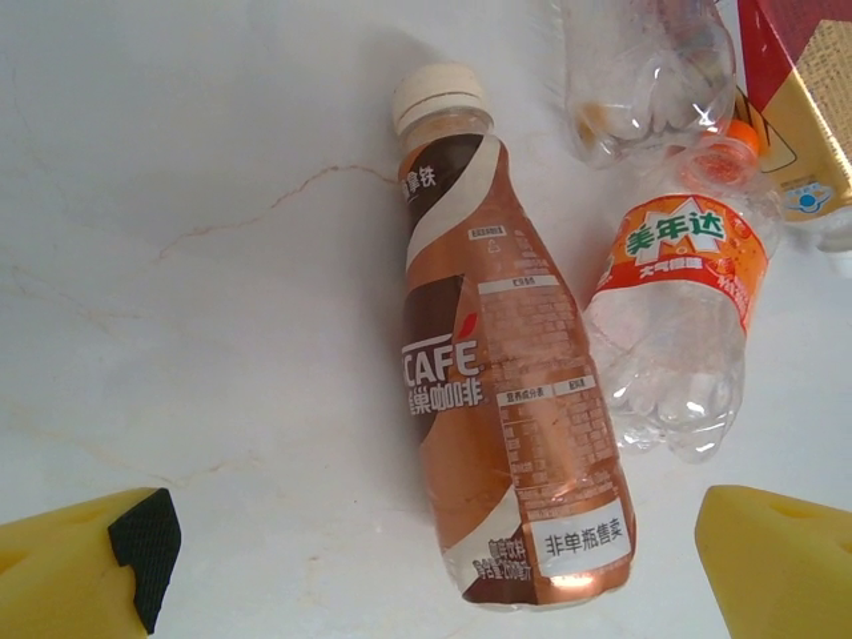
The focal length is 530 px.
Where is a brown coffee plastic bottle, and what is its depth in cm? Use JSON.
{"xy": [499, 386], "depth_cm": 13.7}
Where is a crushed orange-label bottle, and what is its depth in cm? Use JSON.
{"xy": [678, 306], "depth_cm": 17.3}
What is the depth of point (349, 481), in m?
0.171
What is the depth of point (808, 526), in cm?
7.3
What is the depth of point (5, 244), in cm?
13.8
